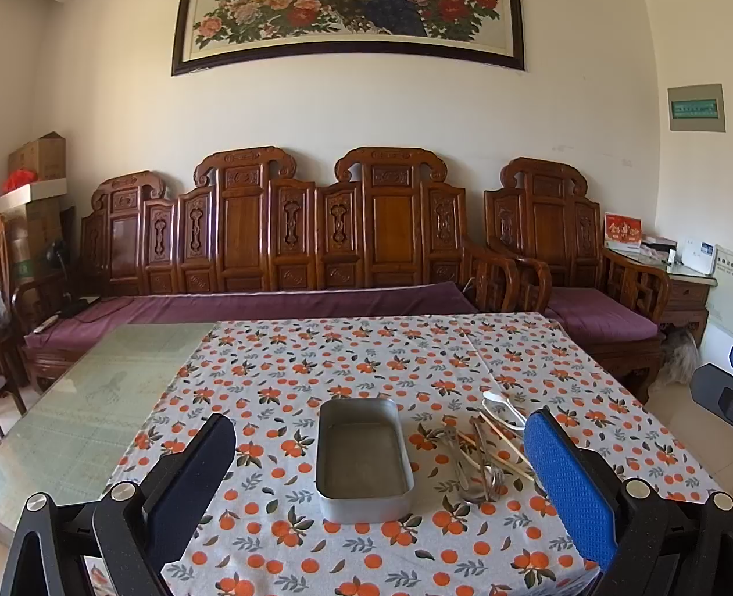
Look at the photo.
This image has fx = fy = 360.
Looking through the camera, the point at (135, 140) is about 1.51m away.
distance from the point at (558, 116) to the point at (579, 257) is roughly 0.79m
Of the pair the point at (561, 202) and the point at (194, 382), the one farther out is the point at (561, 202).
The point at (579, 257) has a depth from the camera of 1.65m.
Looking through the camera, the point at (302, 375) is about 0.73m away.
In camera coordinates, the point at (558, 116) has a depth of 1.54m.
